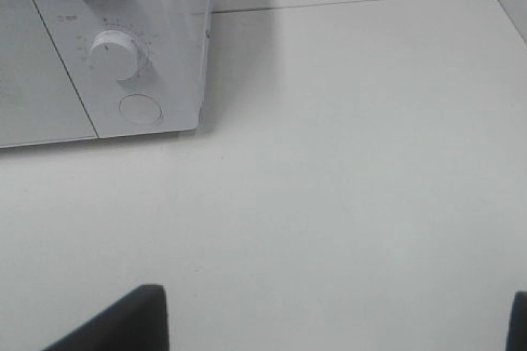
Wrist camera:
Q1. Could a small rightward step, from the camera's view, help line the gripper up with the power knob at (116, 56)? Format: JSON
A1. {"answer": "no"}

Q2. Rotate the picture 90 degrees anticlockwise: which edge, bottom or top, is the power knob now closer to? Format: JSON
A2. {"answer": "bottom"}

